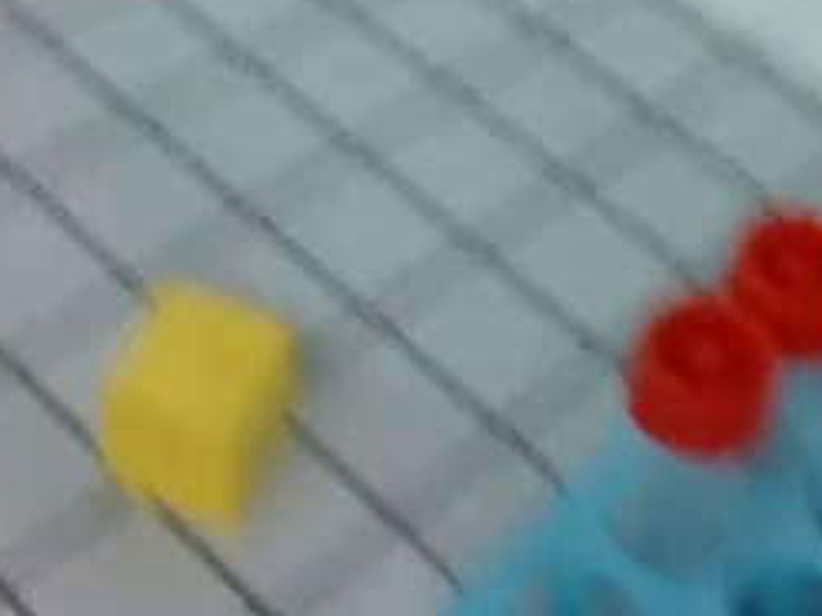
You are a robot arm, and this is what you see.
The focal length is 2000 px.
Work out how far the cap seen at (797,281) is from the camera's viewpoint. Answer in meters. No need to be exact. 0.43 meters
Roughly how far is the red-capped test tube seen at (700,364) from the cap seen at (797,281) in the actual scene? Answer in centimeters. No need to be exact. 4 centimeters
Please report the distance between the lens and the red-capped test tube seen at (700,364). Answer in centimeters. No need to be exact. 41 centimeters
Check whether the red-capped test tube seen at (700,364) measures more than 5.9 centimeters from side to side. No
